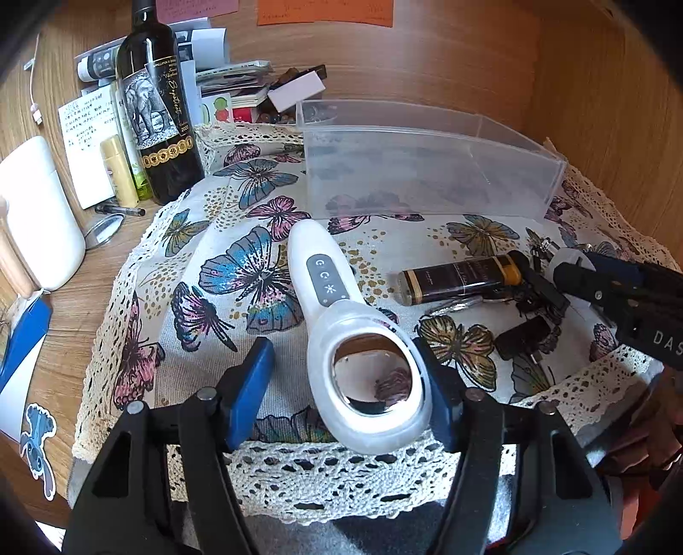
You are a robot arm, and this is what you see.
Between the spot at (x=334, y=164) and the spot at (x=536, y=286), the lens is nearest to the spot at (x=536, y=286).
The z-distance from the camera to the butterfly cloth near (x=239, y=265) is 16.2 centimeters.
Measured from the camera, the spot at (x=458, y=197) is 19.8 centimeters away.
